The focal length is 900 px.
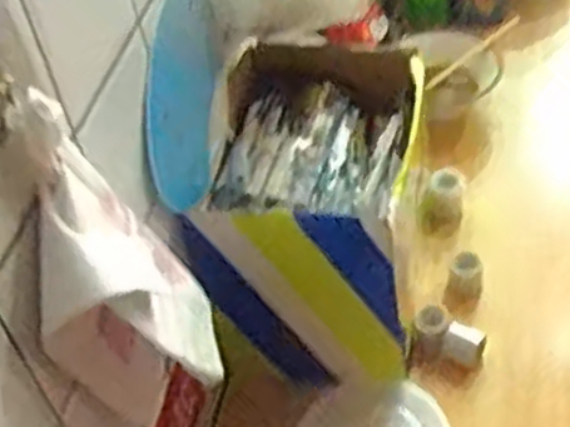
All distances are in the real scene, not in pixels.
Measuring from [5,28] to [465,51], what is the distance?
0.905 metres

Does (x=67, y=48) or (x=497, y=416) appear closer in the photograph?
(x=67, y=48)

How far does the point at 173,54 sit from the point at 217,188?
159mm

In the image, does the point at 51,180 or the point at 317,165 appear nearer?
the point at 51,180

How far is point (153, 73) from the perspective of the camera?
82.7 centimetres

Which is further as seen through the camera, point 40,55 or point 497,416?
point 497,416

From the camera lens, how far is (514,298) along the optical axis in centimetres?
110.6

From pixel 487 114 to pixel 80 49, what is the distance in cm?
76.7

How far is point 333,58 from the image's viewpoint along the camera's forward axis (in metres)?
1.051

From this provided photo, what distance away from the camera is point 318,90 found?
105.2 centimetres

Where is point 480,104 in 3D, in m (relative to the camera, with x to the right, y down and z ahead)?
(0.294, -0.164, 1.328)

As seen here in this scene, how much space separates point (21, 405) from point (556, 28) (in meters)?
1.094

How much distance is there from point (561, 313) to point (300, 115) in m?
0.403

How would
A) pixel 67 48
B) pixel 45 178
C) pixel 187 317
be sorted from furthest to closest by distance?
pixel 187 317 > pixel 67 48 > pixel 45 178

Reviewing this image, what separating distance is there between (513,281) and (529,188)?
17.0cm

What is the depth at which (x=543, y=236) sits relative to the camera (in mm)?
1166

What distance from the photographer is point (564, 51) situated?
4.638 feet

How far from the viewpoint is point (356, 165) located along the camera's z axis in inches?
38.91

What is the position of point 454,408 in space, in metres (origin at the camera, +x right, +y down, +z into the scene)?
(0.190, 0.219, 1.009)

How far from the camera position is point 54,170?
0.622 m

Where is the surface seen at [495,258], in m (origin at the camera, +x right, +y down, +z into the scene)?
(0.273, 0.059, 1.150)

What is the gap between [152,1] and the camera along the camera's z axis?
81.8cm

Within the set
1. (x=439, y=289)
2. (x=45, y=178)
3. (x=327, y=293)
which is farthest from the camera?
(x=439, y=289)
